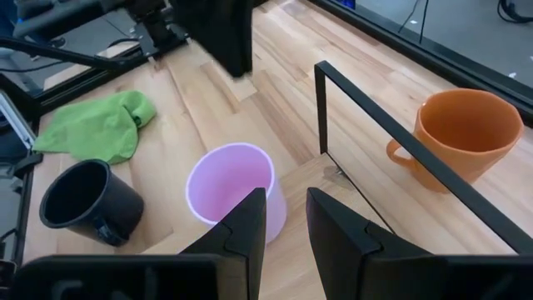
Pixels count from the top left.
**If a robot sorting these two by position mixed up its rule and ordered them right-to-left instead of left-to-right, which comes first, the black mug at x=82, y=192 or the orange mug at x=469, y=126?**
the orange mug

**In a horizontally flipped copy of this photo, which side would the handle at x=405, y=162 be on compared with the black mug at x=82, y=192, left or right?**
left

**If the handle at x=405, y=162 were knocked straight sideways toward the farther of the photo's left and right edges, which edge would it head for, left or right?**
left

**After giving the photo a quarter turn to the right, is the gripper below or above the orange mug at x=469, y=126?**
above

